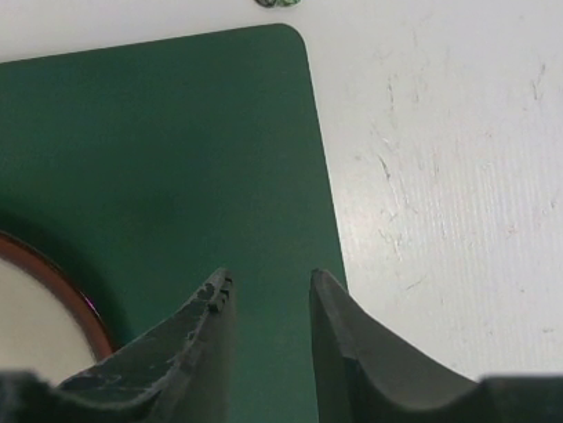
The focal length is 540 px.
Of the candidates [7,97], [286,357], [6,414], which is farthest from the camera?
[286,357]

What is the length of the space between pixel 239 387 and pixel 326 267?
8.1 cm

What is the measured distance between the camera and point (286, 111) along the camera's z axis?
288 mm

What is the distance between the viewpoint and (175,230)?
28.1 centimetres

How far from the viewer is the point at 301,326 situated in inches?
11.61

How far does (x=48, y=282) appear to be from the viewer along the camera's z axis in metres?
0.26

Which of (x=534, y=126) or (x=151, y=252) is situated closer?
(x=151, y=252)

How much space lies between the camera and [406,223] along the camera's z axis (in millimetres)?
303

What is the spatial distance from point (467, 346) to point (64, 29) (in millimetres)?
280

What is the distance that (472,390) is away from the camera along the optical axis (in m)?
0.04

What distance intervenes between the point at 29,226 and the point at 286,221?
0.13 meters

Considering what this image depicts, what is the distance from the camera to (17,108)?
10.46 inches

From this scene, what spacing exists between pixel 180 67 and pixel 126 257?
102 mm

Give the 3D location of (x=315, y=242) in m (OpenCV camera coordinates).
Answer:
(0.018, 0.017, 0.294)

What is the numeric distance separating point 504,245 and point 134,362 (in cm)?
27.7

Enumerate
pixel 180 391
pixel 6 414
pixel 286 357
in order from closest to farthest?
pixel 6 414, pixel 180 391, pixel 286 357

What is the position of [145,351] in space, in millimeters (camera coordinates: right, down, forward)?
(-23, 23, 88)

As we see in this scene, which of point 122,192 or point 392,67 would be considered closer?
point 122,192

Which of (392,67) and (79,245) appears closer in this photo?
(79,245)

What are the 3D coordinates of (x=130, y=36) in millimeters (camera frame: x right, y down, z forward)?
(-78, -90, 275)

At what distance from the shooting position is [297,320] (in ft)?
0.96

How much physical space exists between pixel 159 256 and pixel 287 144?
9.0cm

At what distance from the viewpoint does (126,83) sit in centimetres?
27.4
